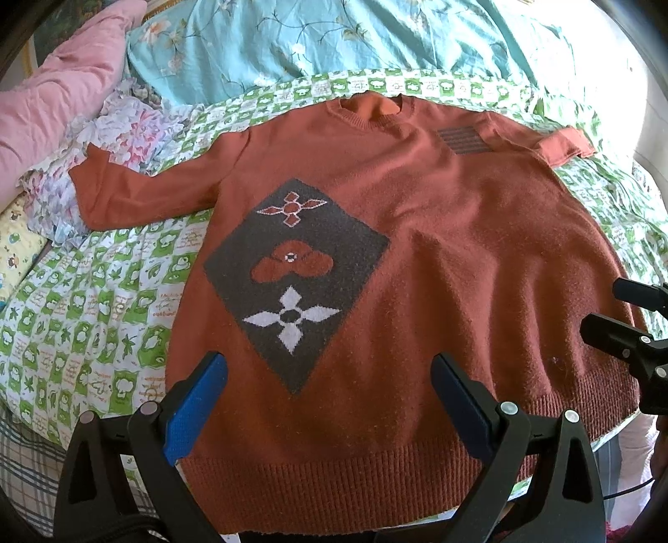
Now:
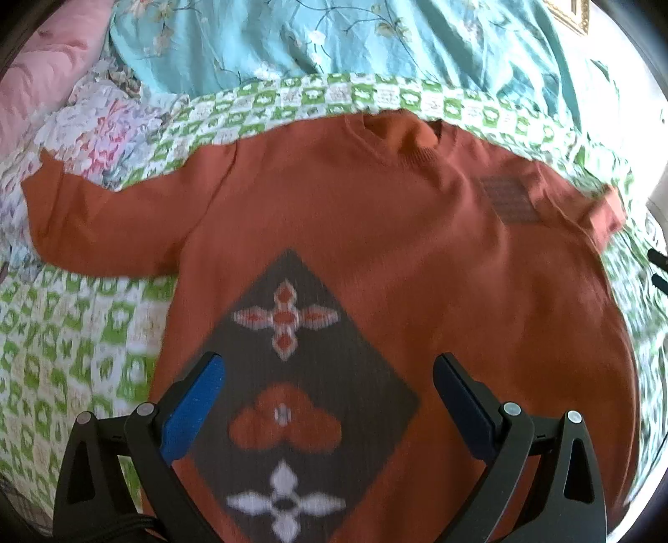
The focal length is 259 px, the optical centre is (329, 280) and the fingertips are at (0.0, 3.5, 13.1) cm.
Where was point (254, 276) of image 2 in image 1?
[269, 193]
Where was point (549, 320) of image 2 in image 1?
[502, 205]
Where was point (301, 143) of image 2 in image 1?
[297, 123]
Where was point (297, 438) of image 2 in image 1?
[301, 270]
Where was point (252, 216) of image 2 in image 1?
[266, 166]
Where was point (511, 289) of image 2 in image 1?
[463, 187]
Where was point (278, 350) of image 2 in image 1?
[287, 224]
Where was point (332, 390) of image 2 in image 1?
[324, 239]
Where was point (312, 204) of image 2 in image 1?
[307, 155]
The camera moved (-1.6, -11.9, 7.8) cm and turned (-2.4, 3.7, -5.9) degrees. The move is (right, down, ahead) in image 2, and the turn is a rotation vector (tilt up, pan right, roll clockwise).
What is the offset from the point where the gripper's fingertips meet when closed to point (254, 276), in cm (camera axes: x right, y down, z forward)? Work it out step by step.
Same point in image 1: (269, 193)
Lens distortion: too large to triangulate
Depth ≈ 19.8 cm
Right of the camera ≈ -5.9 cm
Down from the camera ≈ -0.3 cm
Offset = (right, down, depth) − fingertips = (-5.9, -0.3, 19.8) − (0.0, 3.5, 13.1) = (-5.9, -3.8, 6.7) cm
If I closed now, would that point be between the fingertips? no
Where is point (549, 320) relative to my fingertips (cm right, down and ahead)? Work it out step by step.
Same point in image 1: (502, 205)
Lens distortion: too large to triangulate
Depth ≈ 17.8 cm
Right of the camera ≈ 21.2 cm
Down from the camera ≈ 3.9 cm
Offset = (right, down, depth) − fingertips = (21.2, 3.9, 17.8) − (0.0, 3.5, 13.1) = (21.2, 0.4, 4.7) cm
If I closed now, would that point be between the fingertips? no
